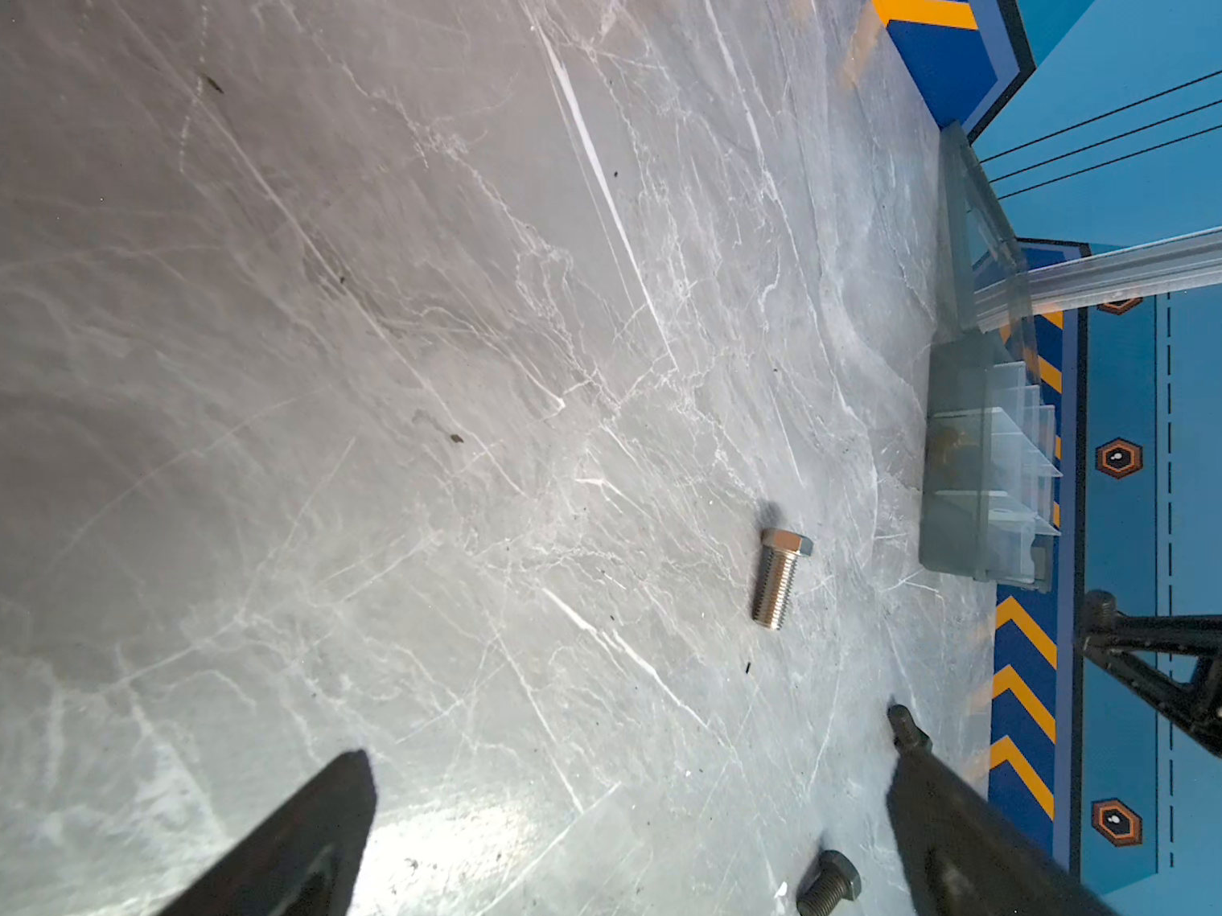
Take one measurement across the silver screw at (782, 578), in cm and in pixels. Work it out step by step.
True size ≈ 5.0 cm
Edges: (776, 629), (788, 531)
Apparent size = √((788 − 776)² + (629 − 531)²) = 99 px
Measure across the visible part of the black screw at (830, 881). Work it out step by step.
True size ≈ 4.2 cm
Edges: (797, 908), (852, 864)
Apparent size = √((852 − 797)² + (908 − 864)²) = 70 px
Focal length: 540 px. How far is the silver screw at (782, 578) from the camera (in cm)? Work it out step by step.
Distance from the camera = focal length × true size / apparent size = 540 × 5.0 / 99 = 27.3 cm
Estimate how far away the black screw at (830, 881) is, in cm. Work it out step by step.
Distance from the camera = focal length × true size / apparent size = 540 × 4.2 / 70 = 32.4 cm
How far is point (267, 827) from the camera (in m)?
0.074
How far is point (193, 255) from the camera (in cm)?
13.3
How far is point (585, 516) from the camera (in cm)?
21.7
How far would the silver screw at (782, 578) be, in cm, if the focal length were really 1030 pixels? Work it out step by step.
Distance from the camera = focal length × true size / apparent size = 1030 × 5.0 / 99 = 52.0 cm
